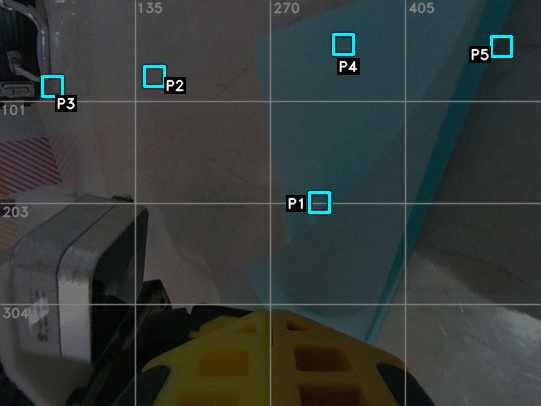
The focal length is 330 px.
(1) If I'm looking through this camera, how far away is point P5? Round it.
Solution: About 7cm
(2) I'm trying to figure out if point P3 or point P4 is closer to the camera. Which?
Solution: Point P4
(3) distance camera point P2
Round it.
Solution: About 20cm
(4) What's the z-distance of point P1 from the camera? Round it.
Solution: About 12cm
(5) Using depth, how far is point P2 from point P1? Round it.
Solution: About 14cm
